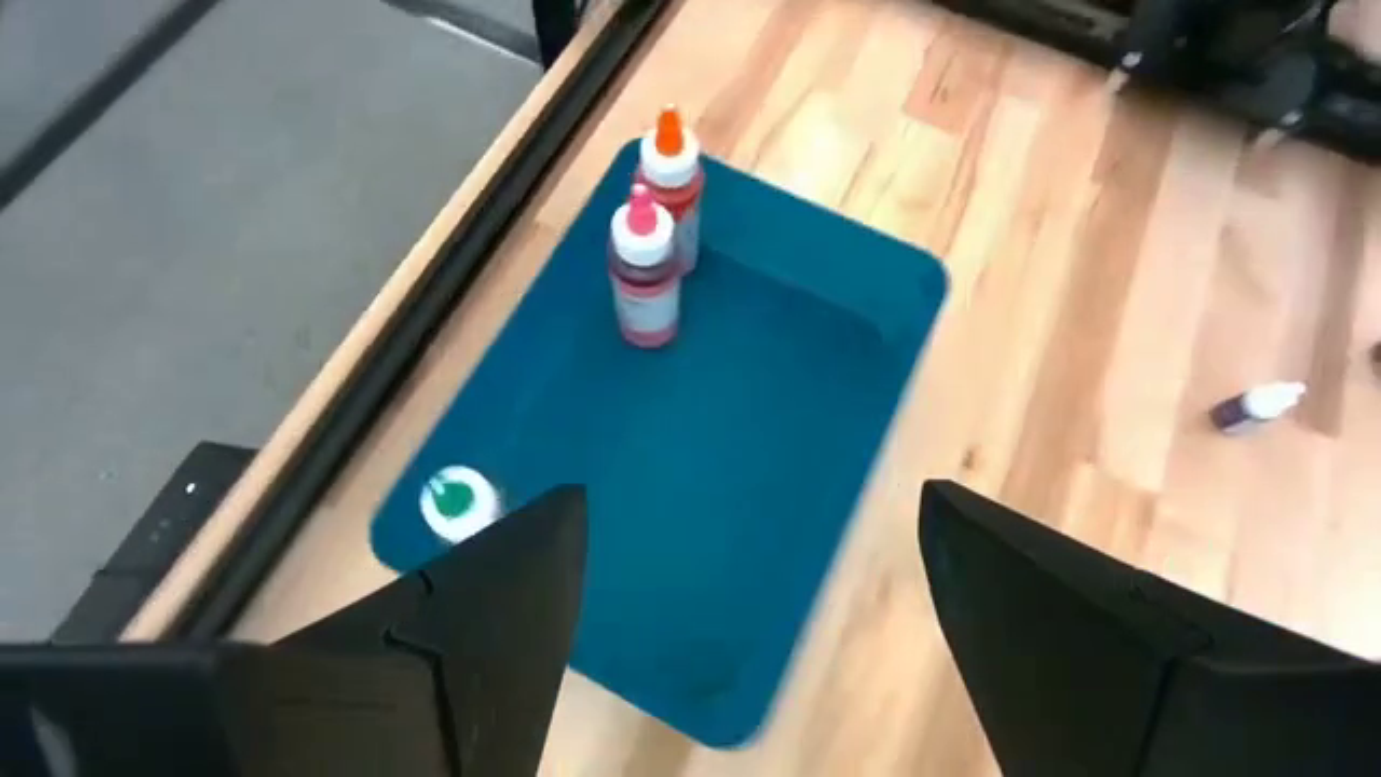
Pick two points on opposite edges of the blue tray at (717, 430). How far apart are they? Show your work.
True span ≈ 19.9 cm
Edges: (505, 326), (848, 517)
Apparent span = sqrt((848 - 505)^2 + (517 - 326)^2) = 393 px
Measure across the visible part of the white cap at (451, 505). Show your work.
True span ≈ 2.7 cm
Edges: (425, 521), (488, 483)
Apparent span = sqrt((488 - 425)^2 + (521 - 483)^2) = 74 px
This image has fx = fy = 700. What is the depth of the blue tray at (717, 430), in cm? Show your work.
Depth = focal length * true span / apparent span = 700 * 19.9 / 393 = 35.4 cm
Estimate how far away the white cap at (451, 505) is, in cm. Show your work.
Depth = focal length * true span / apparent span = 700 * 2.7 / 74 = 25.5 cm
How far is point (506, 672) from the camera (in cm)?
7.4
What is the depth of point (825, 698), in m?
0.341
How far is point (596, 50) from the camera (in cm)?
47.5
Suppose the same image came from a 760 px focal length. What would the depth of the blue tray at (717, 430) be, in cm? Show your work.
Depth = focal length * true span / apparent span = 760 * 19.9 / 393 = 38.5 cm
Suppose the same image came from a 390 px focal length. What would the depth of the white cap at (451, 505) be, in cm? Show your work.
Depth = focal length * true span / apparent span = 390 * 2.7 / 74 = 14.2 cm
